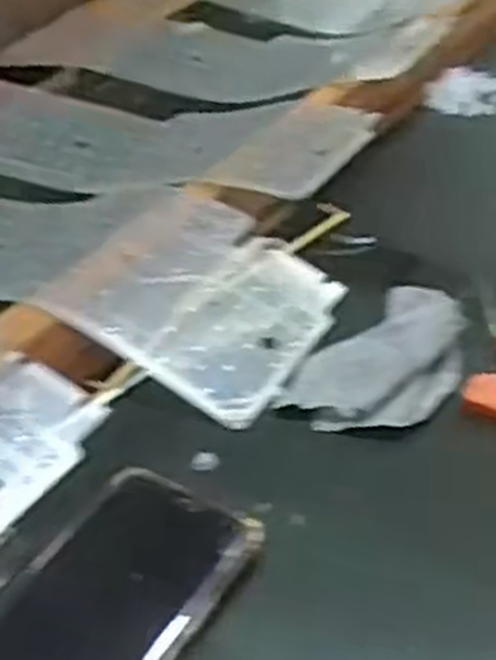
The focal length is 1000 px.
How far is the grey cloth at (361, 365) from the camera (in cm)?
52.6
